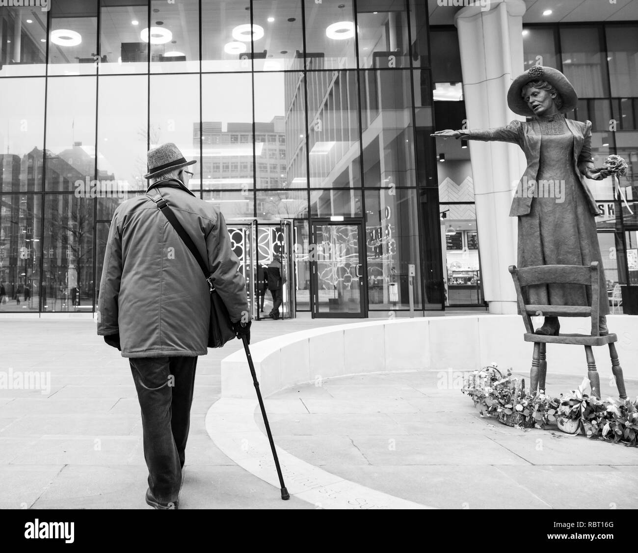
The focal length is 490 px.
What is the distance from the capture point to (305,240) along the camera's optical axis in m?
15.4

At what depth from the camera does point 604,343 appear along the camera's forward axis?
4141 mm

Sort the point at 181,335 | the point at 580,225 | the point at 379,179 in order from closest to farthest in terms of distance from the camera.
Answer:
the point at 181,335
the point at 580,225
the point at 379,179

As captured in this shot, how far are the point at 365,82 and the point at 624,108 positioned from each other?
988 cm

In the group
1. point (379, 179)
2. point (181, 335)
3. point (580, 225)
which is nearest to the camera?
point (181, 335)

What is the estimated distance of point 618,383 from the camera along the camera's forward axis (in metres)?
4.22

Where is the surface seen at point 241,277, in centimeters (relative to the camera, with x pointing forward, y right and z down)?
(249, -40, 0)

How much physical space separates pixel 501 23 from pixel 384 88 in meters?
3.81

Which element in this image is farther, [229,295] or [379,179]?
[379,179]

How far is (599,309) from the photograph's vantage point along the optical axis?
13.8ft

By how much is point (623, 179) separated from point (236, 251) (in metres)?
14.4

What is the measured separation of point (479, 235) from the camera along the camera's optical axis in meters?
14.6

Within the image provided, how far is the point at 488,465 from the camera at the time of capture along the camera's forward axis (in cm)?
313

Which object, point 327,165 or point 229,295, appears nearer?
point 229,295

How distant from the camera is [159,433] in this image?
2.35 meters

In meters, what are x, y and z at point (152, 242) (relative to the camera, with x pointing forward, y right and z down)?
(2.43, -0.83, -0.17)

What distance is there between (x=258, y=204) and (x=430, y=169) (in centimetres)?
557

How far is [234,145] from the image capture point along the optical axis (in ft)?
52.2

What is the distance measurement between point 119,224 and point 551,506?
2.64 metres

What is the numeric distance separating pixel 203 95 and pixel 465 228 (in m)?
10.7

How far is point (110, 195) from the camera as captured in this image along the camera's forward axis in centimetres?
1564
